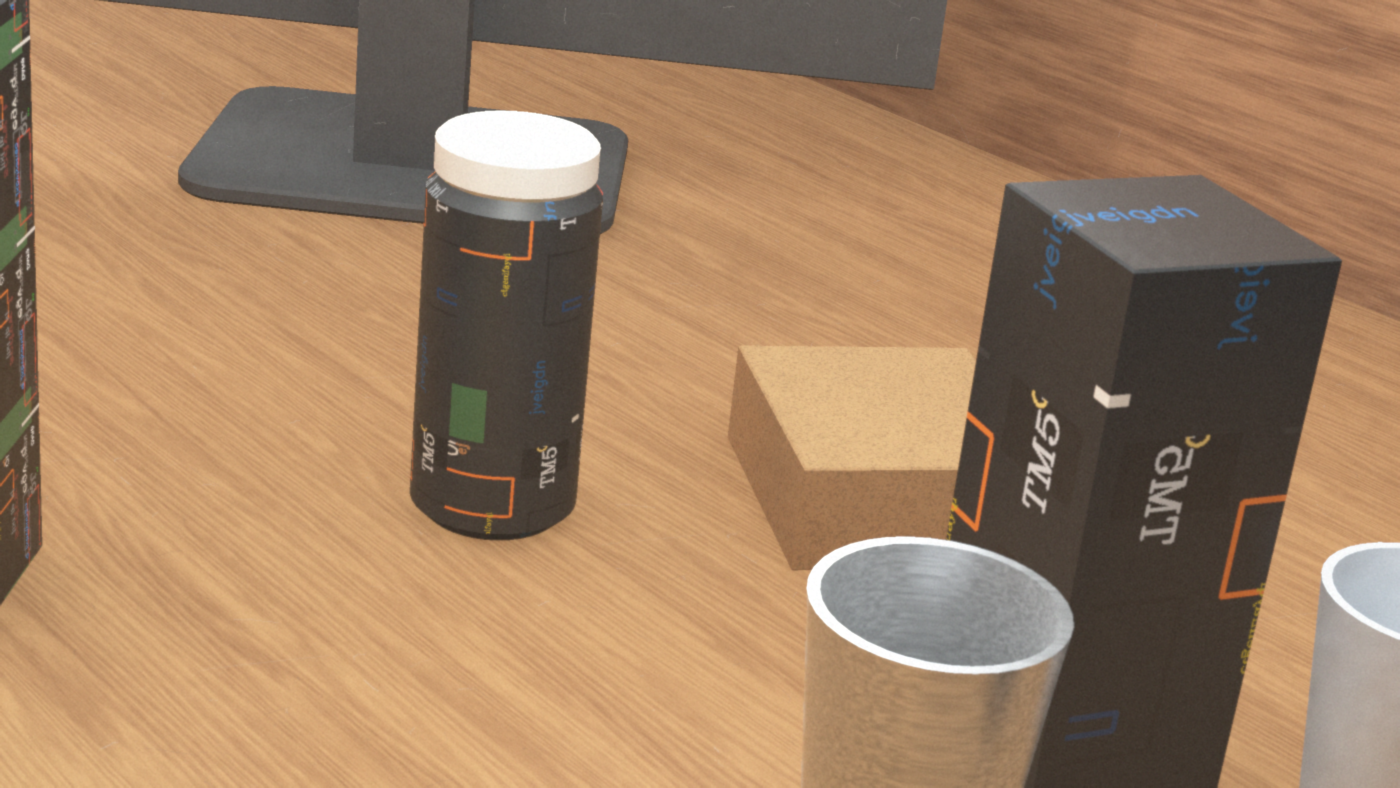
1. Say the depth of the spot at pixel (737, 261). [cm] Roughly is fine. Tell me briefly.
The distance between the lens and the spot at pixel (737, 261) is 110 centimeters.
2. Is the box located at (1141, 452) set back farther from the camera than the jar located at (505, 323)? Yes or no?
No
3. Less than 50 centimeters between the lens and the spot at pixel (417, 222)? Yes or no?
No
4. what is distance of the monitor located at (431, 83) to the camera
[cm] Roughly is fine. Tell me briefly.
In camera coordinates, the monitor located at (431, 83) has a depth of 113 centimeters.
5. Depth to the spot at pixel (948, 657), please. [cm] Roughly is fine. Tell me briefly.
The estimated depth of the spot at pixel (948, 657) from the camera is 61 centimeters.
